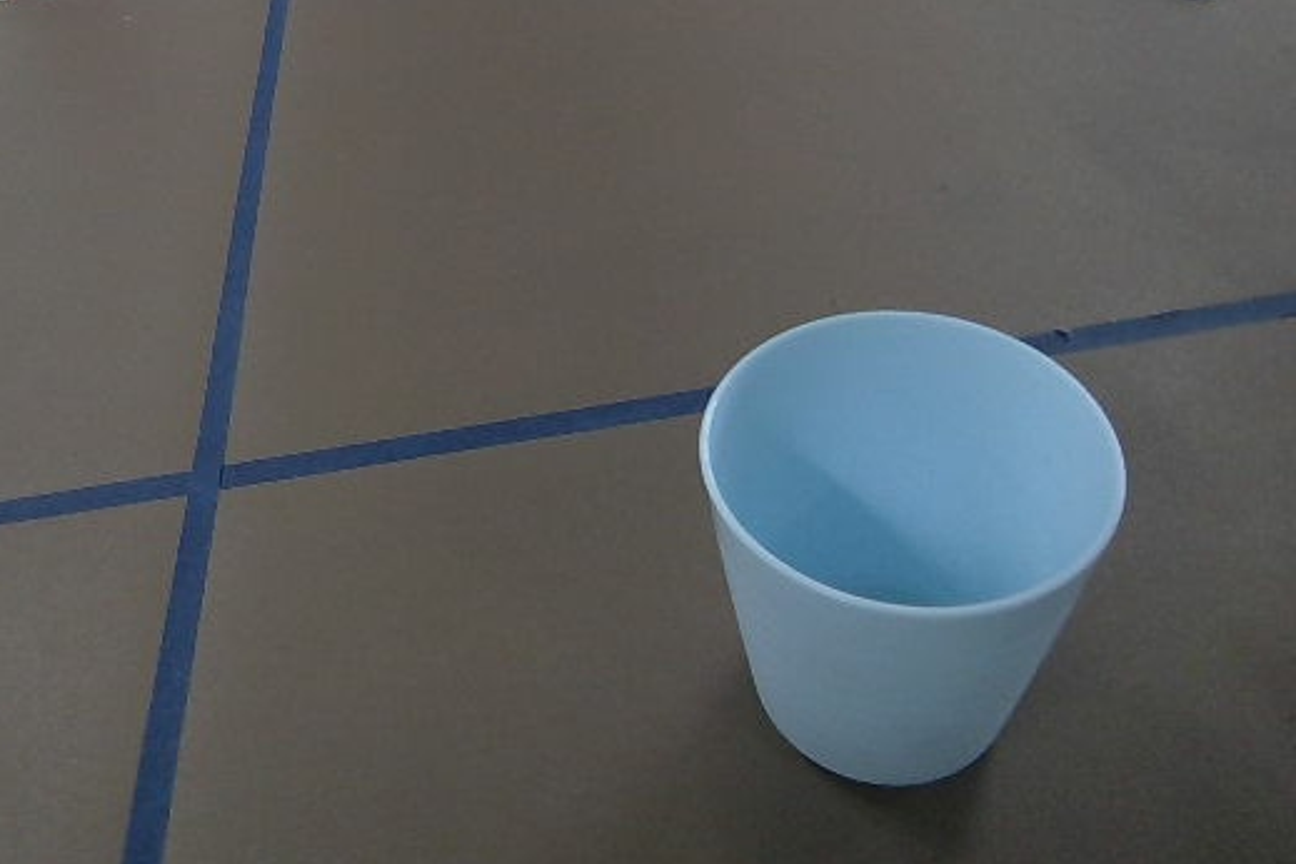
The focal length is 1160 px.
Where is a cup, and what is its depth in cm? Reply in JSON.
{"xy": [915, 478], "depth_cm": 26.9}
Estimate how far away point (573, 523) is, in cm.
32.9
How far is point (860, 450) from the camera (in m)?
0.268
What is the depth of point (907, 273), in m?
0.383
